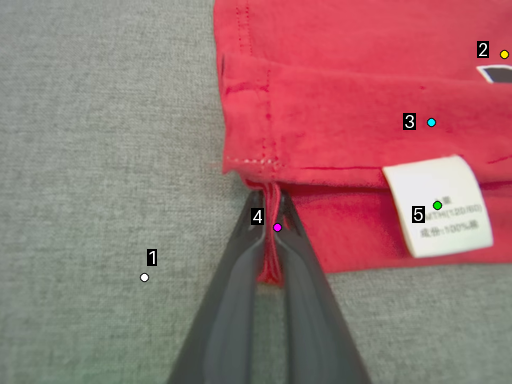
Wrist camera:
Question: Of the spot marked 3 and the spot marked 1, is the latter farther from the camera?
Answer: No

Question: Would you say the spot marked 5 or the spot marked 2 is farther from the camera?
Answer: Comparing how far the spot marked 5 and the spot marked 2 are from the camera, the farther is the spot marked 2.

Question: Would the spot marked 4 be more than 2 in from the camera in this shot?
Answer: Yes

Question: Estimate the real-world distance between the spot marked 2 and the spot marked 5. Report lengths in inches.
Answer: The Euclidean distance from the spot marked 2 to the spot marked 5 measures 5.2 in.

